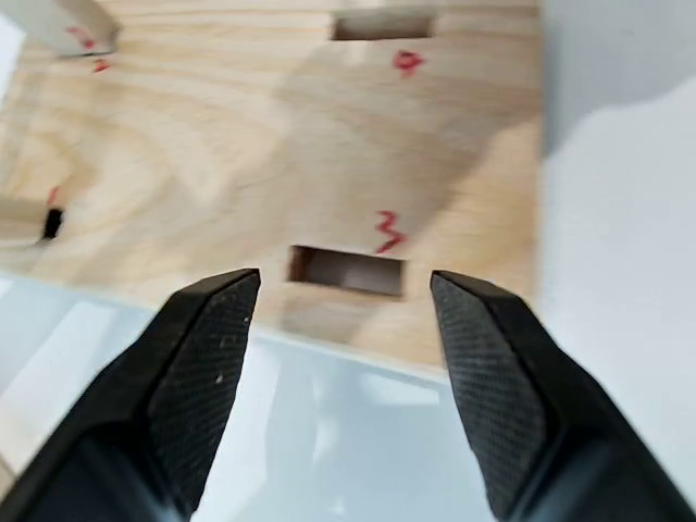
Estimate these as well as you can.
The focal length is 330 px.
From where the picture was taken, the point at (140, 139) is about 15.0 cm away.
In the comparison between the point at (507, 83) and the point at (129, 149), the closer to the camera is the point at (507, 83).
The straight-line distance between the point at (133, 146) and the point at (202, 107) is 3.7 cm.
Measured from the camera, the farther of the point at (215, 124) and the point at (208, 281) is the point at (215, 124).
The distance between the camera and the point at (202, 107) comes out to 14.6 cm.
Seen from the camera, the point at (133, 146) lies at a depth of 15.0 cm.
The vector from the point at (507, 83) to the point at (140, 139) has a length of 15.2 cm.
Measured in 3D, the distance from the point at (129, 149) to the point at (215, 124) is 4.3 cm.
